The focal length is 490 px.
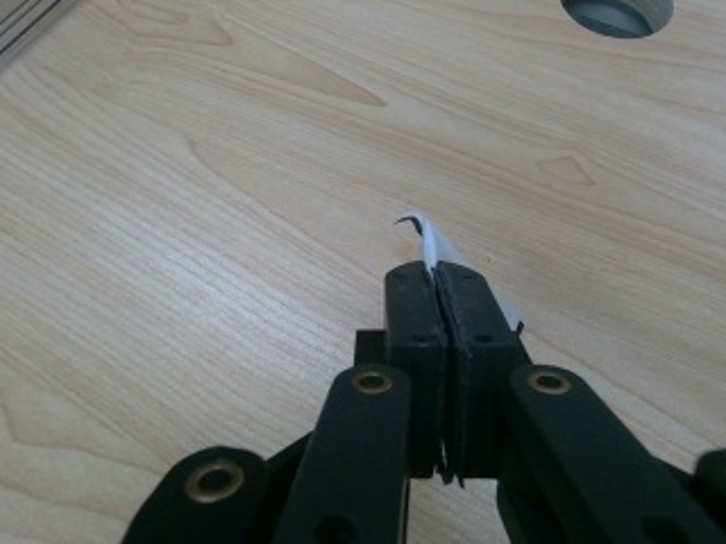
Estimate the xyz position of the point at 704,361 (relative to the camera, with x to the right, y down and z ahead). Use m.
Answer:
(0.106, 0.028, 0.148)

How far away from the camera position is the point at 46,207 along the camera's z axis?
179mm

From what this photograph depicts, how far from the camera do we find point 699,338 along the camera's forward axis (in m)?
0.15

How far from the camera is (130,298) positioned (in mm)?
164

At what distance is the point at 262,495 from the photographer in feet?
0.18

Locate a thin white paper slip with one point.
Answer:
[429, 241]

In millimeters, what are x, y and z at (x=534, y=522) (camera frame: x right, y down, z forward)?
(23, 33, 64)

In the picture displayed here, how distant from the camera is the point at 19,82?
203 mm

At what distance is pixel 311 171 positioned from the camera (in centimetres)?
18.1

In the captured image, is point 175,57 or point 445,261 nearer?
point 445,261

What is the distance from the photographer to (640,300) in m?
0.16

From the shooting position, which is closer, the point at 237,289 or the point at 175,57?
the point at 237,289

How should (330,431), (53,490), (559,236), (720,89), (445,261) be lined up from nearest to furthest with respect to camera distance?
1. (330,431)
2. (445,261)
3. (53,490)
4. (559,236)
5. (720,89)

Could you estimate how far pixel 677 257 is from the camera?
0.531ft

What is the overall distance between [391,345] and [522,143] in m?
0.13

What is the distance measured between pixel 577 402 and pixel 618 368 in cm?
9.7

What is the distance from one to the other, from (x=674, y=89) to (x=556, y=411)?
0.608ft

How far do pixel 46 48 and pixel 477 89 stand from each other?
0.18 metres
